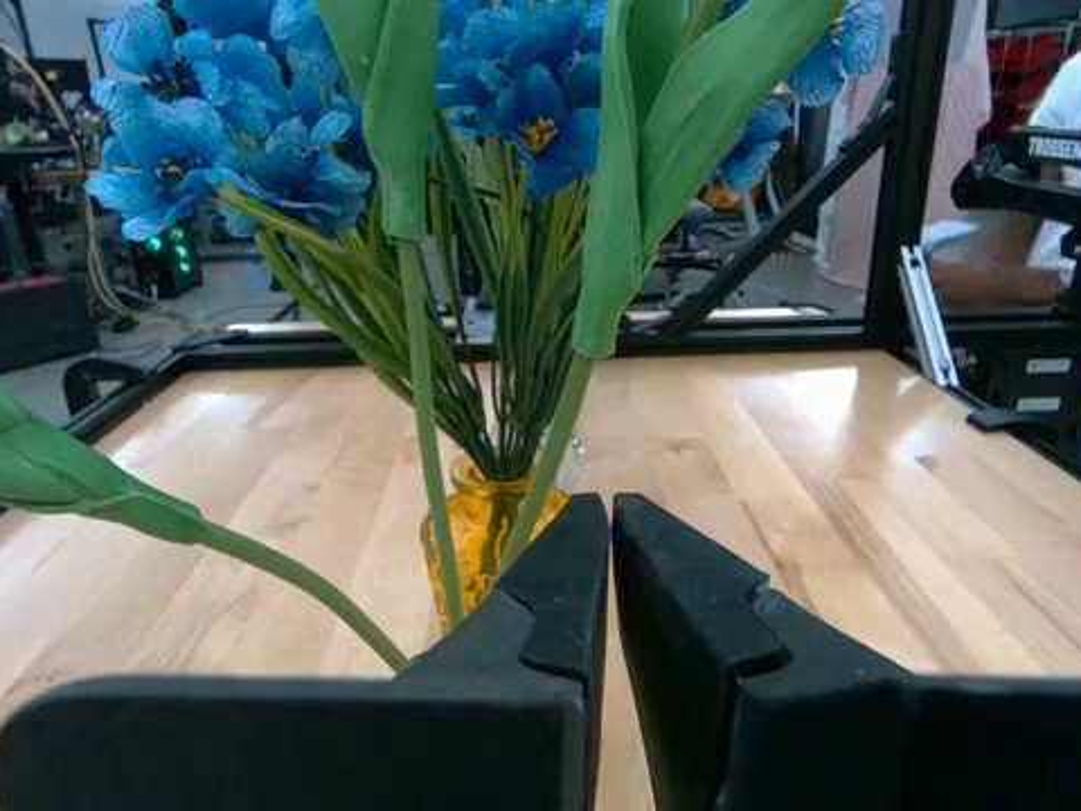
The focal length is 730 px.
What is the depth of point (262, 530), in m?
0.460
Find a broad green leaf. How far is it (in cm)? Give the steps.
Position in the image: (728, 70)
Opposite edges: (672, 68), (743, 124)
Apparent span = √((743 − 672)² + (124 − 68)²) = 90 px
Actual span ≈ 1.5 cm
Distance = focal length × actual span / apparent span = 730 × 1.5 / 90 = 12.2 cm
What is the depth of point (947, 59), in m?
0.665
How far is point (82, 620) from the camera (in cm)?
38.0
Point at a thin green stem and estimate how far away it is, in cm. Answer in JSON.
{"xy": [408, 251], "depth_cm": 17.4}
